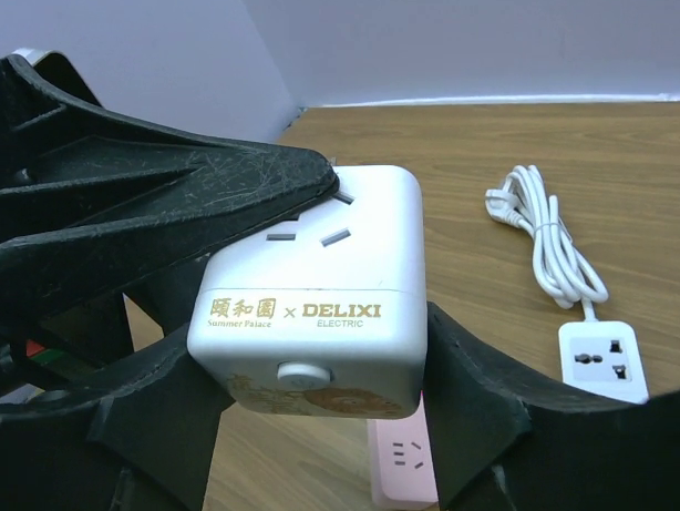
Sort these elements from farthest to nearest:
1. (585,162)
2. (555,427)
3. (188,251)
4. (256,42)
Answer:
(256,42) > (585,162) > (188,251) > (555,427)

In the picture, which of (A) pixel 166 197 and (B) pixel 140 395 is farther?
(A) pixel 166 197

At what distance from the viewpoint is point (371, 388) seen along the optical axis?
106mm

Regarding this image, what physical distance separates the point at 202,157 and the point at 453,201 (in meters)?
0.43

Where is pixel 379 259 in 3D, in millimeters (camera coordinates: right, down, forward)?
(9, 1, 103)

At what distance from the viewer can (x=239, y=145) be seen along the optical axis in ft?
0.39

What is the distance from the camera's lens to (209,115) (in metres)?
0.77

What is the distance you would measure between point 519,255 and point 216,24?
64.5 cm

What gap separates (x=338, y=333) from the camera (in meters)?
0.09

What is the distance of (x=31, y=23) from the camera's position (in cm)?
56.2

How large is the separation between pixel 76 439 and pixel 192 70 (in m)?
0.78

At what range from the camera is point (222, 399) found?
129 mm

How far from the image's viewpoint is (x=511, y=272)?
0.41 m

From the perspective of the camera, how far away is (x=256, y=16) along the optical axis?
2.514ft

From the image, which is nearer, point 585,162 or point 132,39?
point 585,162

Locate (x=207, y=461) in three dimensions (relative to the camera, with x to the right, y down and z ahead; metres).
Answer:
(-0.036, 0.056, 0.117)

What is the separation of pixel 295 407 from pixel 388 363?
43 mm

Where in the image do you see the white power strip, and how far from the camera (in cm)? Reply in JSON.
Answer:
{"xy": [601, 364], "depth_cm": 29.6}
